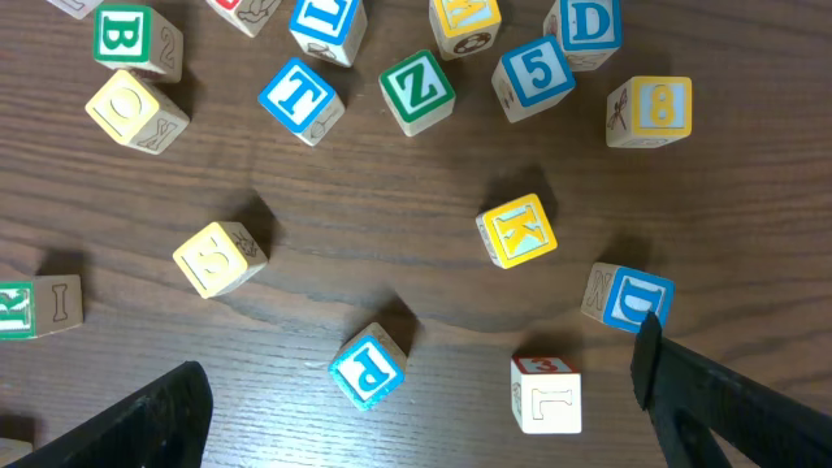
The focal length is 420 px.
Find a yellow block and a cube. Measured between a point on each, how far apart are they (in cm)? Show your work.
Yellow block: pixel (122, 105), depth ≈ 21.7 cm
Cube: pixel (368, 365), depth ≈ 21.4 cm
Offset across the image ≈ 18.5 cm
Depth offset = 21.7 - 21.4 = 0.3 cm
Distance = √(offset across the image² + depth offset²) = √(18.5² + 0.3²) = 18.5 cm
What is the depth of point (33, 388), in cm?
24.9
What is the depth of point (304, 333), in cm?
24.6
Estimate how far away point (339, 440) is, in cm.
24.5
